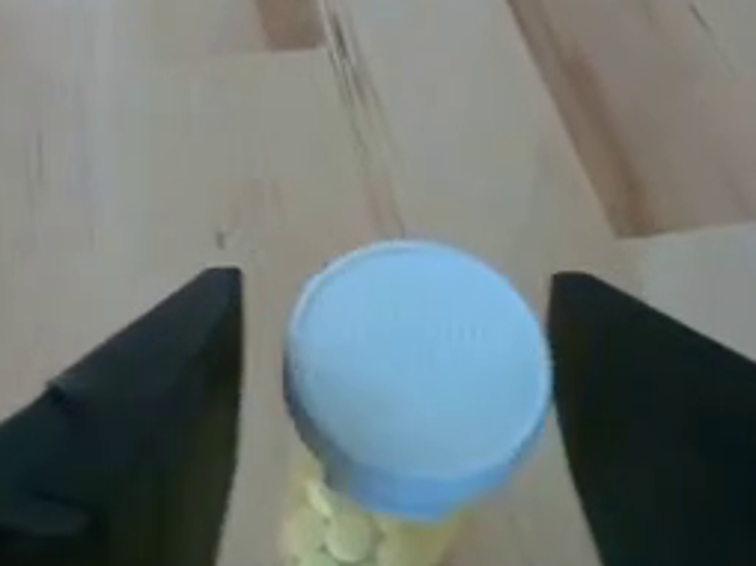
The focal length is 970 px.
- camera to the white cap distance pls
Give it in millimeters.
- 95 mm
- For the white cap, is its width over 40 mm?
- Nope
